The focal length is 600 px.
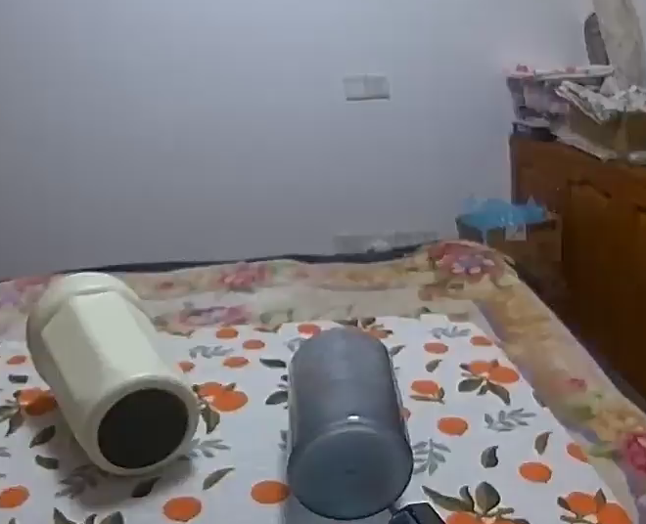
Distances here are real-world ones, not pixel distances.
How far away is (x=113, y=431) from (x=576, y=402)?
2.602 ft

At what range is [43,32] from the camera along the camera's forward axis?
6.492ft

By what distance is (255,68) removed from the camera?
2161mm

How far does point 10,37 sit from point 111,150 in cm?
60.4

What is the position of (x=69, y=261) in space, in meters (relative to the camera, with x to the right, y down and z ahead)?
(-1.002, -0.012, 2.244)

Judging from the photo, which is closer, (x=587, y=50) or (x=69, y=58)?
(x=69, y=58)

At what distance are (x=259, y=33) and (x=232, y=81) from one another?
0.696 feet

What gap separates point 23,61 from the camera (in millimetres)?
1996

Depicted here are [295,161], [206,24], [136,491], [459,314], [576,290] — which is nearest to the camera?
[136,491]

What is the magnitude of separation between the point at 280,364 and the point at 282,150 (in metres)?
1.875

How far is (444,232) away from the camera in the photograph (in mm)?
2454

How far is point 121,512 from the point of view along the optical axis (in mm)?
287

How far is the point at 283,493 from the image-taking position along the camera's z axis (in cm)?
31.0

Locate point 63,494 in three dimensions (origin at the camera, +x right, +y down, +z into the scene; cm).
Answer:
(-14.2, 13.2, 29.8)

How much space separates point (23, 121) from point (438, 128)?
5.269ft

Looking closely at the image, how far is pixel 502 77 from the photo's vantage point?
2.306m

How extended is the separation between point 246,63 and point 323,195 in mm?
578

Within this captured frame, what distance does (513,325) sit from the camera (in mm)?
1147

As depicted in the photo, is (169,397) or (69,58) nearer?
(169,397)

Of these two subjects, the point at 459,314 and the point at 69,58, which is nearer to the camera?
the point at 459,314

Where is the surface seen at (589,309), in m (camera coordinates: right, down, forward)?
(0.886, 0.125, 1.834)

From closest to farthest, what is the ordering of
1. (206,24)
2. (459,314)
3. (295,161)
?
(459,314) → (206,24) → (295,161)

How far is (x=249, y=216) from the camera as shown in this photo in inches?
91.15
